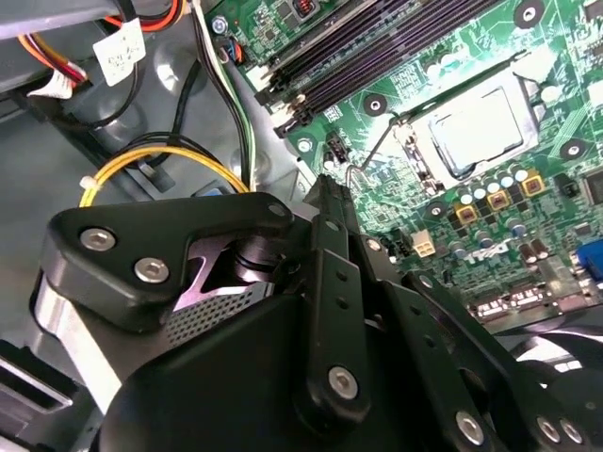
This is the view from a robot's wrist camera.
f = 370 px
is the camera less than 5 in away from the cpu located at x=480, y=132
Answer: No
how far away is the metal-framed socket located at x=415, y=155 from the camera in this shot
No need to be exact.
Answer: I'd say 20 cm.
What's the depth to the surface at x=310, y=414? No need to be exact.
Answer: The camera is 6 cm from the surface at x=310, y=414.
